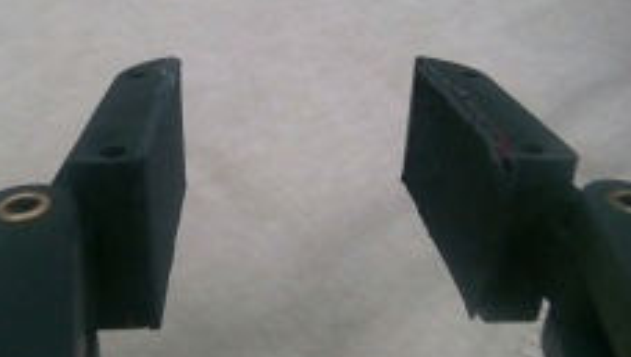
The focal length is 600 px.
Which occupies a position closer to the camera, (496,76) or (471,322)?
(471,322)

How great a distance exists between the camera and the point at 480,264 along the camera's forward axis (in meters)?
0.091

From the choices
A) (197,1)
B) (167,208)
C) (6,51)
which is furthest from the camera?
(197,1)

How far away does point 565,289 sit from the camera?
3.24 inches

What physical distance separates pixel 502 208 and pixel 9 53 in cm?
17.0

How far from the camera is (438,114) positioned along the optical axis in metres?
0.104

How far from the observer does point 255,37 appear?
0.218m

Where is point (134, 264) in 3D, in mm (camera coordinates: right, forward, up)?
(-25, 83, -12)

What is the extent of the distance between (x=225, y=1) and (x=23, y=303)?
0.183 m

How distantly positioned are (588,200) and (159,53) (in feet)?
0.525

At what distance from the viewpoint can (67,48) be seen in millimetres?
195

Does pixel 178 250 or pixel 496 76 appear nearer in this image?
pixel 178 250

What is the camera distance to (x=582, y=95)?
24.6 cm

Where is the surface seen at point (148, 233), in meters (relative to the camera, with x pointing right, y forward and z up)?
(-0.023, 0.082, -0.008)

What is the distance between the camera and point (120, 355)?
147 mm

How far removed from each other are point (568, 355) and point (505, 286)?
1.3cm

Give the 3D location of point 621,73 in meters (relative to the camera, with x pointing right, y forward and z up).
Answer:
(0.127, 0.260, 0.044)

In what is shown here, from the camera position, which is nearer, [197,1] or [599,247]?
[599,247]

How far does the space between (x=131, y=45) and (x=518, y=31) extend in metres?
0.166

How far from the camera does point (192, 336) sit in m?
0.154

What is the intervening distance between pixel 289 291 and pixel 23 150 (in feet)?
0.289

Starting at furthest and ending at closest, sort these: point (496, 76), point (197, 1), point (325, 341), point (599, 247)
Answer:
point (496, 76) > point (197, 1) > point (325, 341) > point (599, 247)

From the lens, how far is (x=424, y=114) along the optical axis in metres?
0.109
